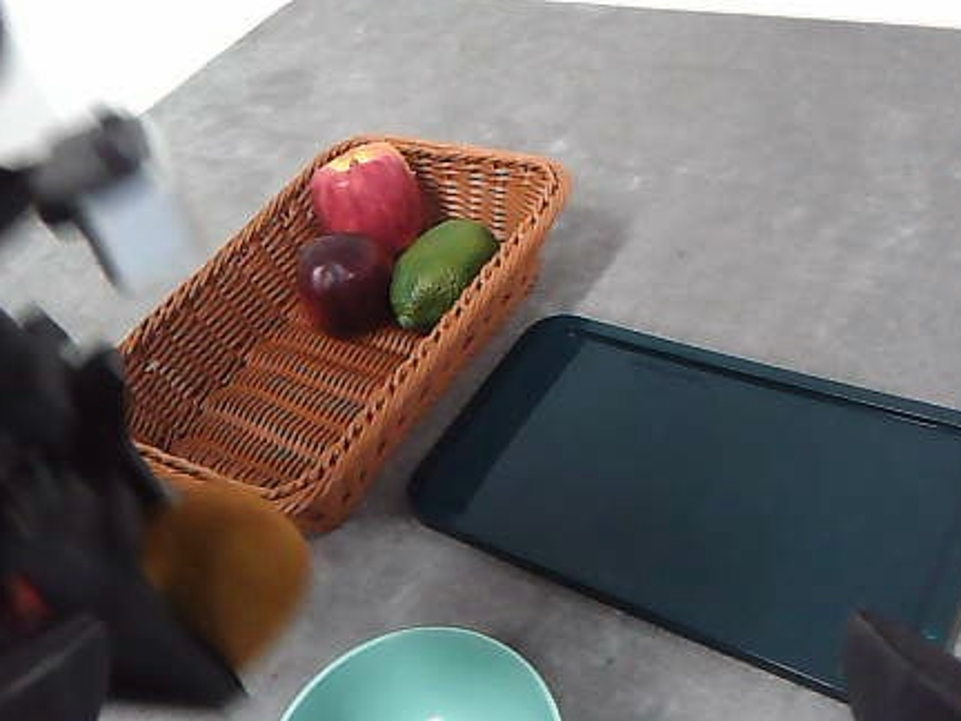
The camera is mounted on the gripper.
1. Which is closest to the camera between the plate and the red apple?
The plate is closer.
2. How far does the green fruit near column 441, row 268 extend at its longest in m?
My estimate is 0.076 m.
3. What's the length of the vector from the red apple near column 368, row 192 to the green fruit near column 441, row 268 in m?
They're about 0.083 m apart.
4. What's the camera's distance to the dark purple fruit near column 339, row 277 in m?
Around 0.590 m.
